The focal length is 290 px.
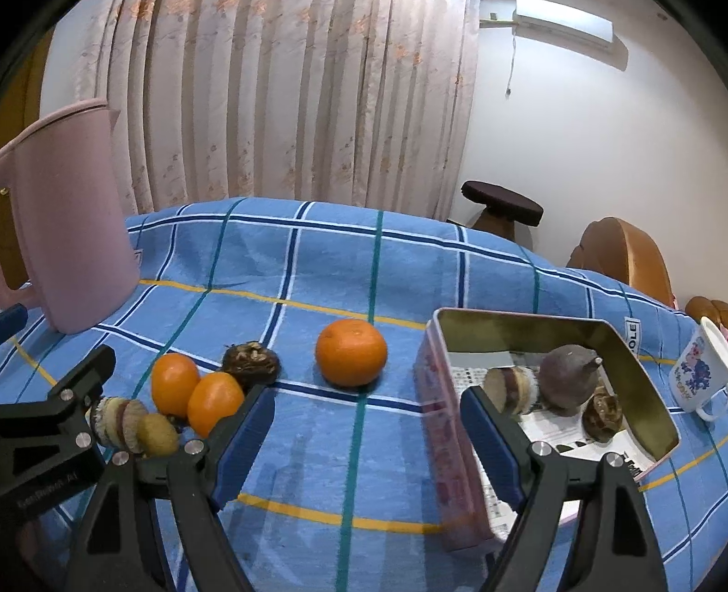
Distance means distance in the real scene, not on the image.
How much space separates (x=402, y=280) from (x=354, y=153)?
1123 millimetres

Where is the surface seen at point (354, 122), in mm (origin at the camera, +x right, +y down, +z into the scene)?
(-40, -757, 1074)

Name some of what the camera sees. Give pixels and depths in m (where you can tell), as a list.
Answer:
- white printed mug (699, 369)
- dark stool (500, 209): 1.670 m
- dark brown wrinkled fruit (251, 361): 0.155 m
- grey-purple fruit (567, 378): 0.156 m
- brown chair (622, 252)
- paper-wrapped cake (118, 419)

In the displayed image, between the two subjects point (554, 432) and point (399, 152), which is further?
point (399, 152)

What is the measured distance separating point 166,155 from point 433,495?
96.2 cm

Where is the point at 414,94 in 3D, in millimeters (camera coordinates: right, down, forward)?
(294, -1202, 1356)

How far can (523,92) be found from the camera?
5.136ft

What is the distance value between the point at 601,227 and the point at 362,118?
1422mm

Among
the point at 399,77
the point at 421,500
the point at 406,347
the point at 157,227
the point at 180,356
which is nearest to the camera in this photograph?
the point at 421,500

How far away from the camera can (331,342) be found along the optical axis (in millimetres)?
172

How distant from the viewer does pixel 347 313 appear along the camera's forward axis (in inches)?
9.30

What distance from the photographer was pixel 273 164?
98.9cm

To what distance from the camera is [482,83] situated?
1.704m

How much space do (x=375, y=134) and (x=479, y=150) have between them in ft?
4.099

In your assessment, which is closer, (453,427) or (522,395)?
(453,427)

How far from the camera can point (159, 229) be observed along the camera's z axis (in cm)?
27.2

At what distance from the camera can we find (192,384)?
0.453 feet

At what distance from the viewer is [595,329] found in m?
0.206
